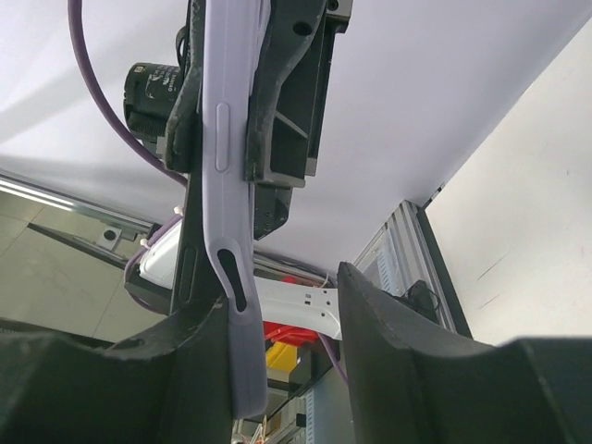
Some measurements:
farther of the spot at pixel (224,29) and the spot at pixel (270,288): The spot at pixel (270,288).
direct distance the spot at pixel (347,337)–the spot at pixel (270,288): 374 millimeters.
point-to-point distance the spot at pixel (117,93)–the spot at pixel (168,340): 682 millimeters.
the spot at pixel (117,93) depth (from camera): 633 millimeters.
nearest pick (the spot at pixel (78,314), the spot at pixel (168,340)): The spot at pixel (168,340).
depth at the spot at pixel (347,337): 124 millimeters.
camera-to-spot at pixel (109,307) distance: 2735 millimeters.
